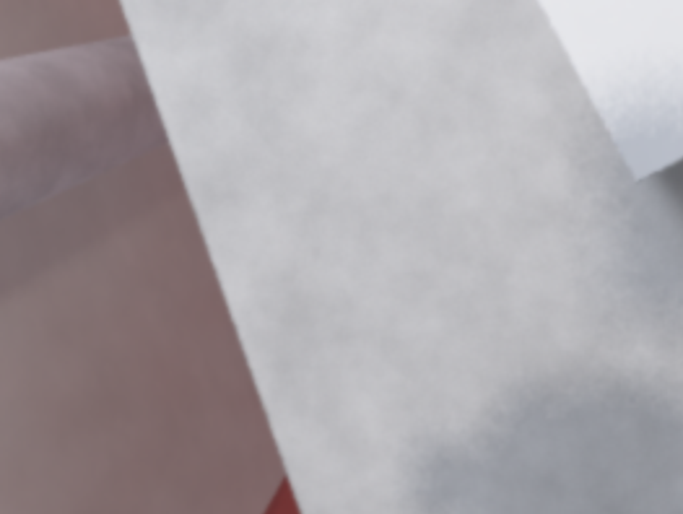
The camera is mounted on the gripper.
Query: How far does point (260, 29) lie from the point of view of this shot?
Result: 406 mm.
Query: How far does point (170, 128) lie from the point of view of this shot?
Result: 424 mm.
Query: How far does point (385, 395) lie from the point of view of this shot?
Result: 435 mm.
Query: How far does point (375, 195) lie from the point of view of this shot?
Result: 414 mm.
